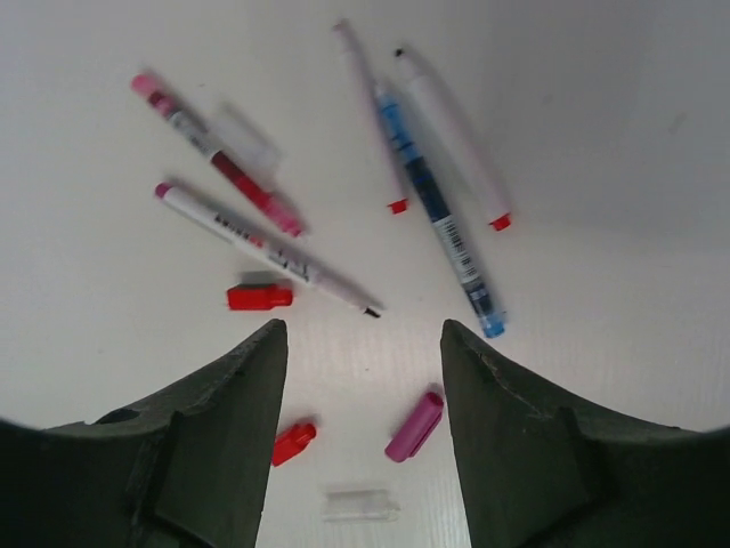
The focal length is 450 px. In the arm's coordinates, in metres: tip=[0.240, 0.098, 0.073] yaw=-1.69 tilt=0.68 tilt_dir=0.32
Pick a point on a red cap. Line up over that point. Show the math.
Red cap: at (244, 297)
Spot straight below the gripper: (409, 272)
Gap right in the image ≈ -0.083 m
Gap up in the image ≈ -0.019 m
Image right, in the arm's axes = (cos(yaw), sin(yaw)) = (cos(-1.69), sin(-1.69)) = (-0.119, -0.993)
Image up, in the arm's axes = (-sin(yaw), cos(yaw)) = (0.993, -0.119)
Move = gap right · image right + gap up · image up = -0.083 · (-0.119, -0.993) + (-0.019) · (0.993, -0.119) = (-0.009, 0.085) m
New position = tip + move = (0.240, 0.098) + (-0.009, 0.085) = (0.231, 0.183) m
Distance to move = √((-0.009)² + 0.085²) = 0.085 m
Lined up before the move (within 0.02 m)? 0.085 ≥ 0.02, so no
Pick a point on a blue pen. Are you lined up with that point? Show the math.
Blue pen: at (422, 177)
Spot straight below the gripper: (409, 272)
Gap right in the image ≈ 0.006 m
Gap up in the image ≈ 0.044 m
Image right, in the arm's axes = (cos(yaw), sin(yaw)) = (cos(-1.69), sin(-1.69)) = (-0.119, -0.993)
Image up, in the arm's axes = (-sin(yaw), cos(yaw)) = (0.993, -0.119)
Move = gap right · image right + gap up · image up = 0.006 · (-0.119, -0.993) + 0.044 · (0.993, -0.119) = (0.043, -0.011) m
New position = tip + move = (0.240, 0.098) + (0.043, -0.011) = (0.283, 0.087) m
Distance to move = √(0.043² + (-0.011)²) = 0.044 m
Lined up (within 0.02 m)? 0.044 ≥ 0.02, so no
